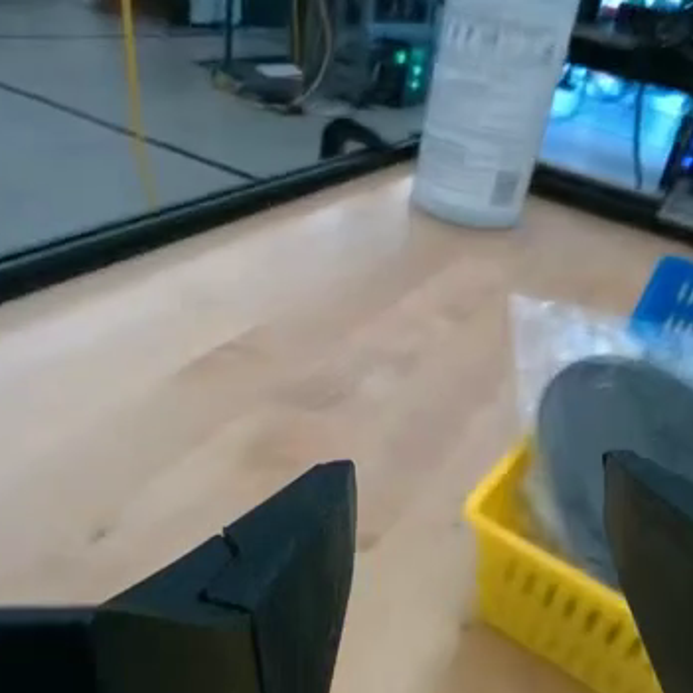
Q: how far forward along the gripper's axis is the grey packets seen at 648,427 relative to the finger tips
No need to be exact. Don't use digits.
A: eleven centimetres
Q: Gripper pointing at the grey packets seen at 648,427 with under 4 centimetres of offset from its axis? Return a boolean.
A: false
